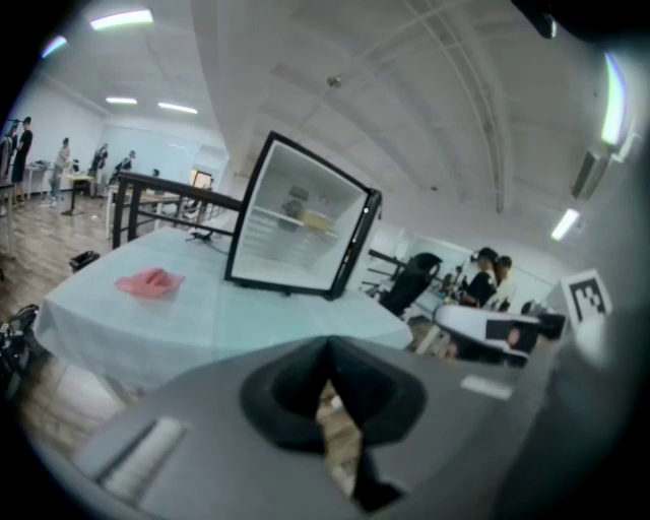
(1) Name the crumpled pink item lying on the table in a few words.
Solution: a piece of cloth
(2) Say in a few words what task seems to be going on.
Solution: possibly wiping a small fridge
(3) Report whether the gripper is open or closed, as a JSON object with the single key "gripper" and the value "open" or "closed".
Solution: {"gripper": "closed"}
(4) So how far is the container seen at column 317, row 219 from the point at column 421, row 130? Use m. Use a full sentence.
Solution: The segment joining the container seen at column 317, row 219 and the point at column 421, row 130 has a length of 3.2m.
